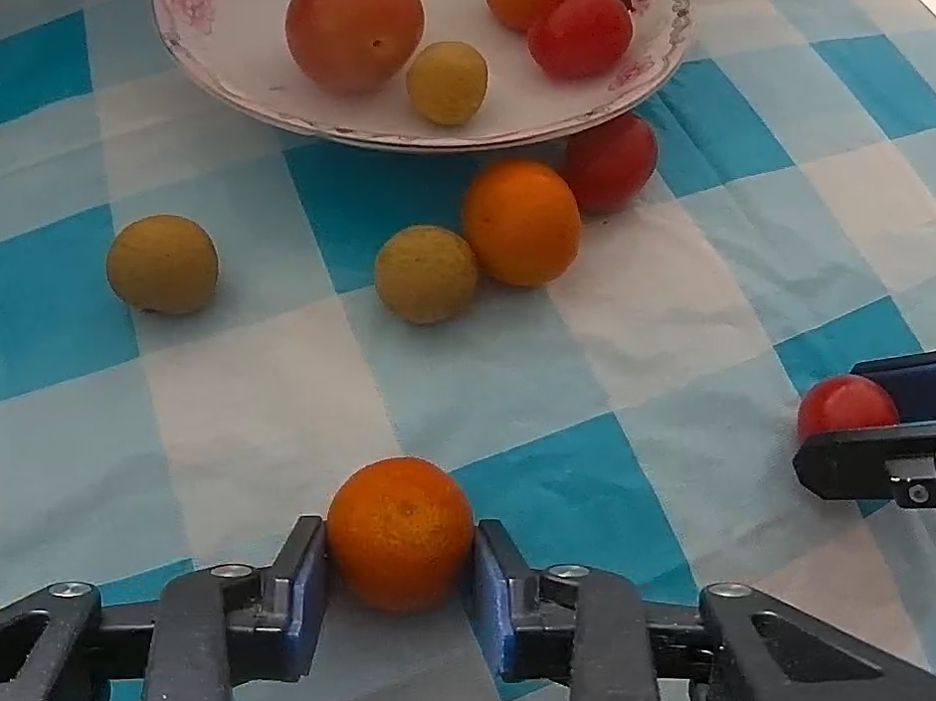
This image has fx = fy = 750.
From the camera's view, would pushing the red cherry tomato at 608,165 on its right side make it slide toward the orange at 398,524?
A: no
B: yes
B: yes

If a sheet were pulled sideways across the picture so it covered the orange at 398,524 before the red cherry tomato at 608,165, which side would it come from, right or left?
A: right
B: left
B: left

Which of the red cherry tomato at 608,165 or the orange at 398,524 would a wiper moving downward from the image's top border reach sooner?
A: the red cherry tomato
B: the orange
A: the red cherry tomato

